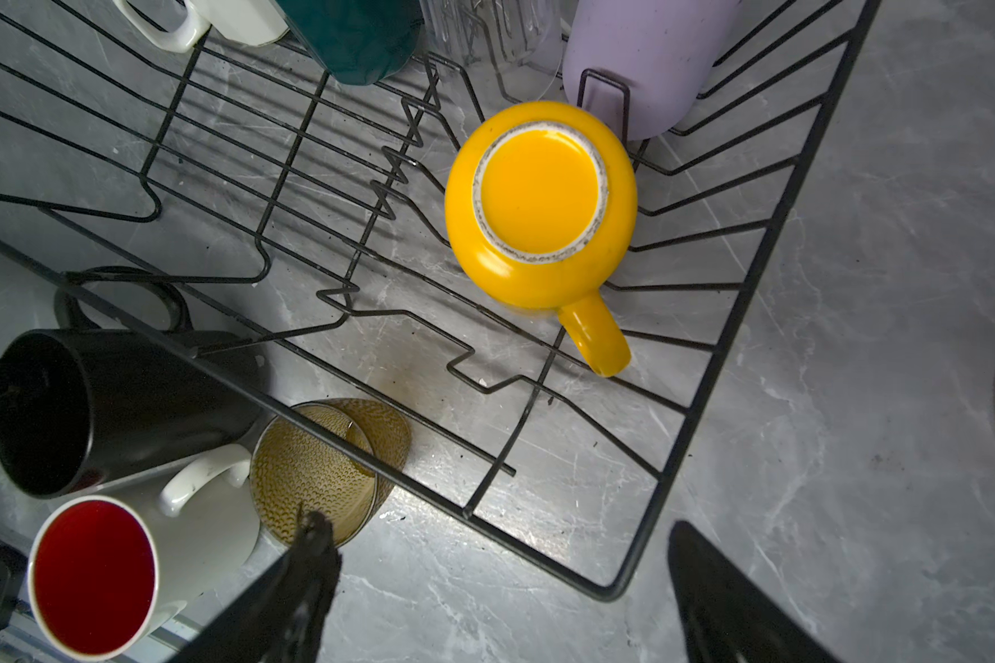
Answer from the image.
**Question:** How would the gripper need to translate, in its own coordinates, for its tips to touch the lilac tumbler?
**Answer:** 72 millimeters right, 118 millimeters up and 145 millimeters forward

**Question:** Let me know the depth of the yellow mug @ column 543, row 195.
**Answer:** 144 millimeters

**Question:** Would the gripper still be short of the black mug @ column 127, row 410 after advancing 200 millimeters in the direction it points? Reply YES or NO.
**Answer:** NO

**Question:** How far left or right should I steer the arm to line up with the yellow mug @ column 543, row 195?
**Answer:** 19 millimeters right

**Question:** What up/down adjustment of the end effector, in its own frame, centers it on the yellow mug @ column 543, row 195?
**Answer:** 64 millimeters up

